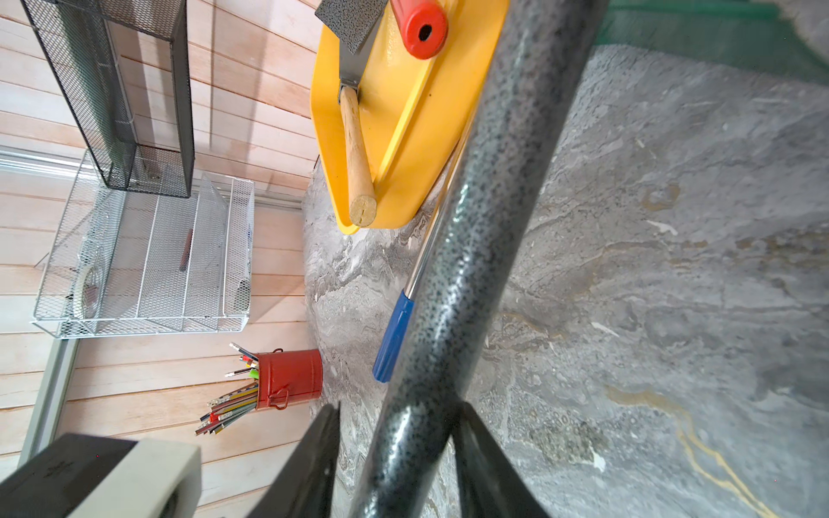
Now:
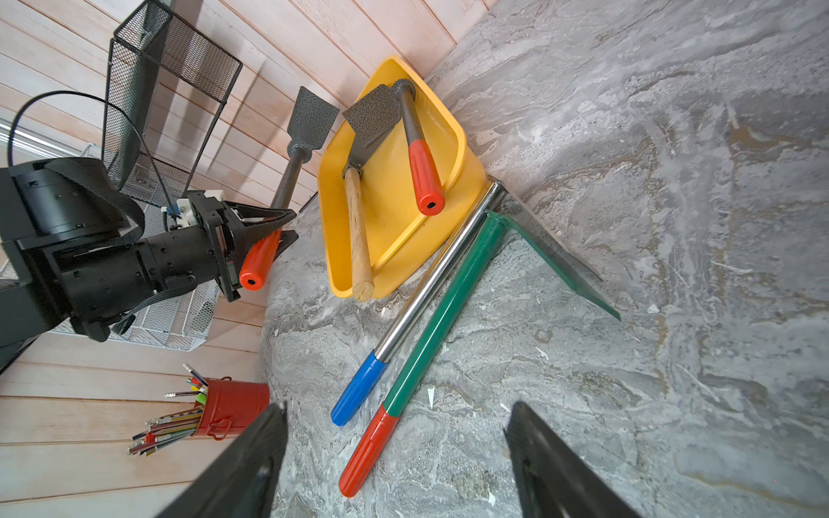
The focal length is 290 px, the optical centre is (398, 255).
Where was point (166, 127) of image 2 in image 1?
[152, 109]
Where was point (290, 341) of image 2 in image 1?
[328, 302]
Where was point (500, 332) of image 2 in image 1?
[576, 216]
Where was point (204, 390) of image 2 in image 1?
[255, 365]
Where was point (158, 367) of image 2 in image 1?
[217, 351]
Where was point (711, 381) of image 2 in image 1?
out of view
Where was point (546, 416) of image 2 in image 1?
[686, 329]
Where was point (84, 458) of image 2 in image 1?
[173, 440]
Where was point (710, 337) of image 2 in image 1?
out of view
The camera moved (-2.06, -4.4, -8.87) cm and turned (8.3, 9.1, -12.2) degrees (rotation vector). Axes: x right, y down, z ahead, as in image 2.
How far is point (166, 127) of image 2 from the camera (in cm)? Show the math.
Same point in image 1: (152, 109)
Lens distortion: small, but non-square pixels can throw off triangulation
Depth by eye ≈ 65.2 cm
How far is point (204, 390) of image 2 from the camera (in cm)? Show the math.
Same point in image 1: (255, 365)
Lens distortion: small, but non-square pixels can throw off triangulation
Depth by eye ≈ 55.5 cm
